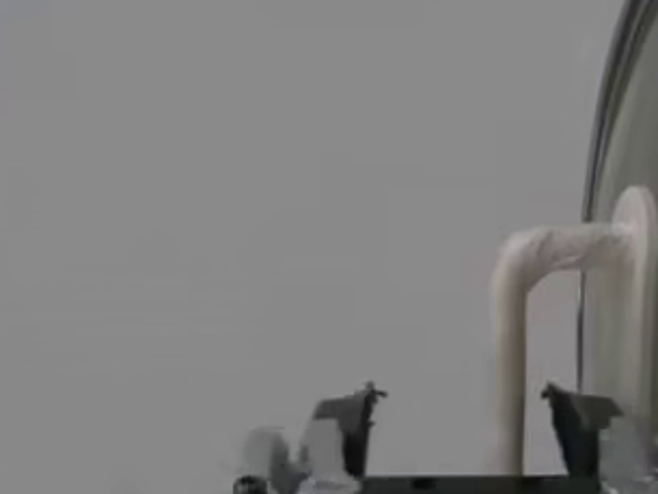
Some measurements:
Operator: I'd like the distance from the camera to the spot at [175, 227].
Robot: About 512mm.
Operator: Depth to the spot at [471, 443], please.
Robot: About 497mm.
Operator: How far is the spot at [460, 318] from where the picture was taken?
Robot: About 497mm.
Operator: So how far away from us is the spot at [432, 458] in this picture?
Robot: About 498mm.
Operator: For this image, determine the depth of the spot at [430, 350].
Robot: About 499mm.
